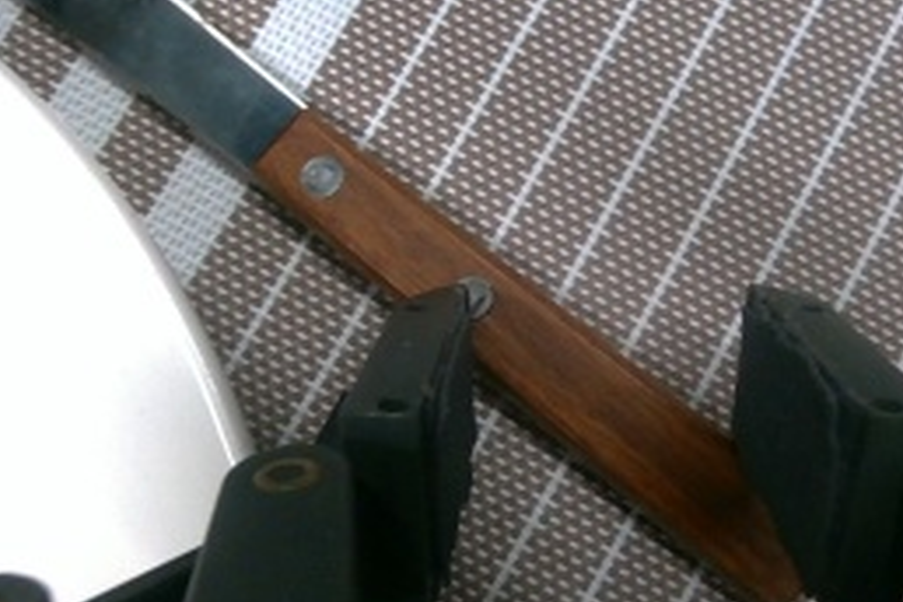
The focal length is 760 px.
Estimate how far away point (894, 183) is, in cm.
12.0
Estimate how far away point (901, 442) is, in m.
0.068
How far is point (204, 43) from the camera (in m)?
0.115
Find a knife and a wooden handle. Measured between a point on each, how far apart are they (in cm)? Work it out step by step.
Knife: pixel (635, 435), depth ≈ 10.9 cm
Wooden handle: pixel (593, 400), depth ≈ 10.9 cm
Difference across the image ≈ 0.8 cm
Depth difference = 10.9 − 10.9 = 0.0 cm
Distance = √(difference across the image² + depth difference²) = √(0.8² + 0.0²) = 0.8 cm
